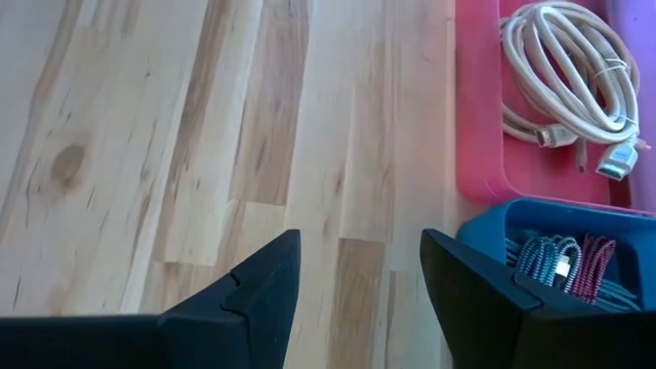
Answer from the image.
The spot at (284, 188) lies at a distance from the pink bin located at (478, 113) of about 16.9cm.
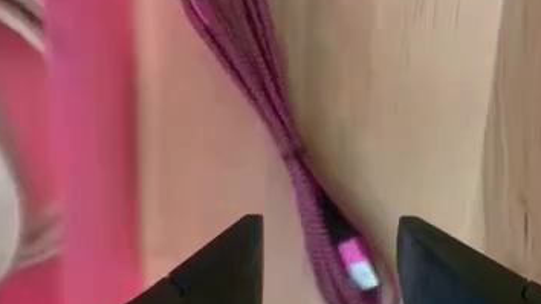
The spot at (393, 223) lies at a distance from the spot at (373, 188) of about 1.7cm.
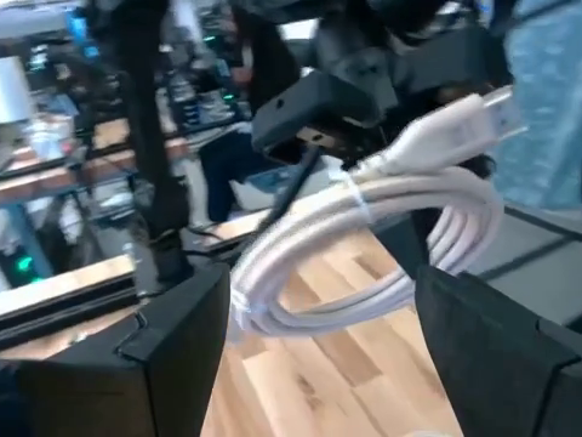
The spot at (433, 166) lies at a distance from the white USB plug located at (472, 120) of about 2.3cm.
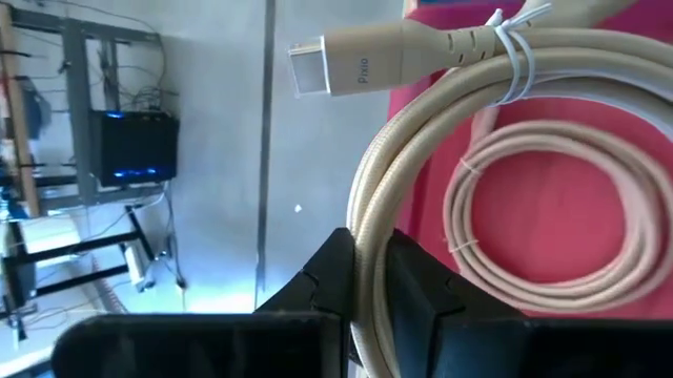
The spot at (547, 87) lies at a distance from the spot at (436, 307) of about 7.4cm.
